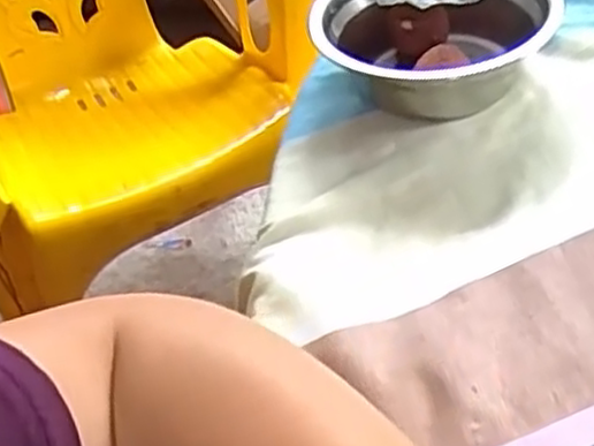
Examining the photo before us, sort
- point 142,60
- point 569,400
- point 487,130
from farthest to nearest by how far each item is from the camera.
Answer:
1. point 142,60
2. point 487,130
3. point 569,400

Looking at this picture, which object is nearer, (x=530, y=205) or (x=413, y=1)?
(x=530, y=205)

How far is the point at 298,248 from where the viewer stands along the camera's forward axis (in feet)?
1.271

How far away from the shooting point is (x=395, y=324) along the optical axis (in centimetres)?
34.3

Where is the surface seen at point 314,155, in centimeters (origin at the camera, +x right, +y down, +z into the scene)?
(1.0, -3.7, 44.1)

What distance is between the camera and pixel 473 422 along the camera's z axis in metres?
0.301

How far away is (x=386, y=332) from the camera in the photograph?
1.120 ft

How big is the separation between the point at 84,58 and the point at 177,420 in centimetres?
125.0

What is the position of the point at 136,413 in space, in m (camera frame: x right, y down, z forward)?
(-0.051, 0.061, 0.272)

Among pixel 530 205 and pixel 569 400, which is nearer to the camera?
pixel 569 400

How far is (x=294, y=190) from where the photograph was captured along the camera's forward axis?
1.385 ft

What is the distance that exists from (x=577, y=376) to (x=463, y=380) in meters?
0.043

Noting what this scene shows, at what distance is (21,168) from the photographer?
1277 mm

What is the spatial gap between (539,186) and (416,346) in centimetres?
11.6

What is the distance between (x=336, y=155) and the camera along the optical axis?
0.437m

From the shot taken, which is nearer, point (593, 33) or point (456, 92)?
point (456, 92)

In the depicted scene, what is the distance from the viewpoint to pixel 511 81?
1.454ft

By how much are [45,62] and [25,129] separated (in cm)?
14.6

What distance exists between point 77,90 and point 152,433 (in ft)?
3.984

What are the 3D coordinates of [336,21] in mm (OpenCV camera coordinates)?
(23, -118, 471)

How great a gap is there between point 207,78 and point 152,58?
0.476 feet

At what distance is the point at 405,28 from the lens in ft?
1.525

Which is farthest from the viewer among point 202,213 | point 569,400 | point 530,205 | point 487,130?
point 202,213
